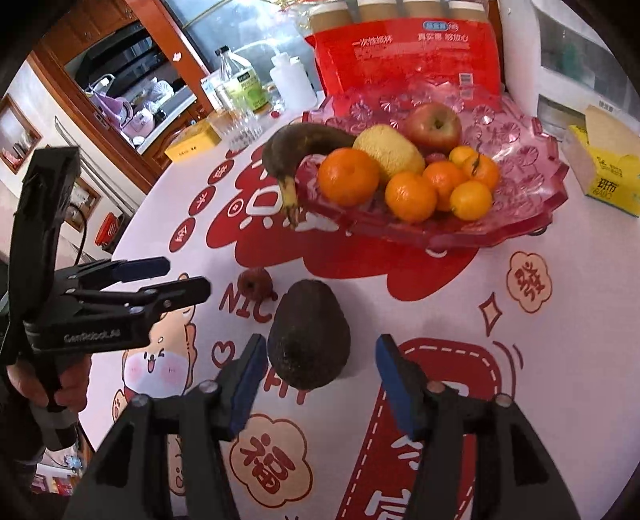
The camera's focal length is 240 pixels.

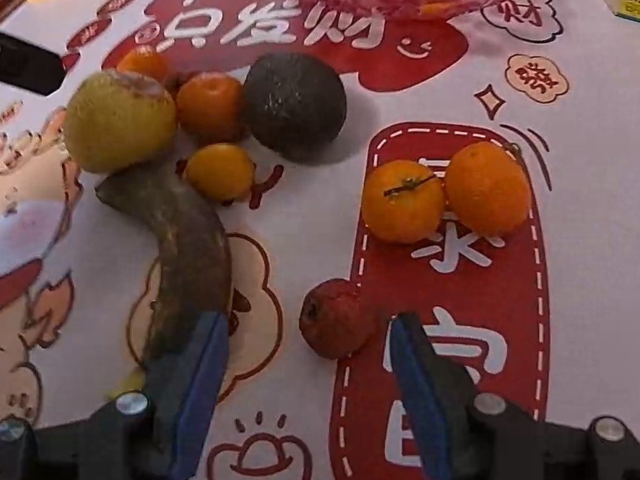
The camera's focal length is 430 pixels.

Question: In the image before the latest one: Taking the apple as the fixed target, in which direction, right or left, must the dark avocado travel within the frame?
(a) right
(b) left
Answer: (a)

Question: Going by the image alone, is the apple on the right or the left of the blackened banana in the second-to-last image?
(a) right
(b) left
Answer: (a)

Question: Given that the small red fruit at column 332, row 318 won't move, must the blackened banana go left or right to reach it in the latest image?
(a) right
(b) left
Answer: (a)

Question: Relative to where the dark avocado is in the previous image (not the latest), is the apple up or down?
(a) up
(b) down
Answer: (a)

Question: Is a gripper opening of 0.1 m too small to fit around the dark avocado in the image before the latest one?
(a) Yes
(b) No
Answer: (b)

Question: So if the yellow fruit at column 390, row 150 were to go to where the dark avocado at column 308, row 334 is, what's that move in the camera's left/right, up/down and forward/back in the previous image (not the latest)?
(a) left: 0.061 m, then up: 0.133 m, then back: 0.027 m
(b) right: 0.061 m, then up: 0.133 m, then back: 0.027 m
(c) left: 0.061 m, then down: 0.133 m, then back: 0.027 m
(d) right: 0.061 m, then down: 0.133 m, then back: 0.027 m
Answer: (c)

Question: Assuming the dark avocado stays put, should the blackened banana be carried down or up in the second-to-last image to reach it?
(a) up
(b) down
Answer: (b)

